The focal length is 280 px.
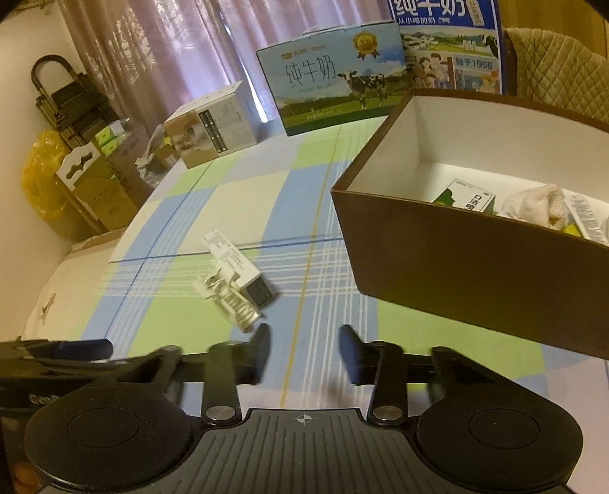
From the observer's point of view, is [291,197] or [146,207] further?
[146,207]

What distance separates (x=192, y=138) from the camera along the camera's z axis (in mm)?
557

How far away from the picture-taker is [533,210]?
203 mm

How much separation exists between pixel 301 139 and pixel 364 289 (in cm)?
39.1

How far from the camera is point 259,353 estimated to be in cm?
10.4

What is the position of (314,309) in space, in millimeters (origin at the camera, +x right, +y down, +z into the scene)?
(10, 45, 274)

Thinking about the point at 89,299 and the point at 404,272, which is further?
the point at 89,299

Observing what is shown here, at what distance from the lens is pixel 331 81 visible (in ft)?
1.531

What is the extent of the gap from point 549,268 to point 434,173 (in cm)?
26.2

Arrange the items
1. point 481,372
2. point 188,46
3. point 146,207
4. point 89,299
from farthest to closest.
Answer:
point 188,46 > point 146,207 > point 89,299 > point 481,372

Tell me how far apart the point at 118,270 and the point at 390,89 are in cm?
61.7

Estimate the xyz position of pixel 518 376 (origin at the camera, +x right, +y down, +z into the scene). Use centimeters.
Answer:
(17.1, 9.0, 16.6)

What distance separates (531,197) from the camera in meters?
0.208

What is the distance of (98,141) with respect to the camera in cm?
112.1

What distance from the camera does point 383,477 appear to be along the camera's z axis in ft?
0.127

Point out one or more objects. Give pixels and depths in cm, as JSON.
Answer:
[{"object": "brown box", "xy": [475, 274], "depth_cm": 16.7}]

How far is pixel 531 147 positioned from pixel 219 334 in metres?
0.442

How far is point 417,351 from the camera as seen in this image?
0.214 meters
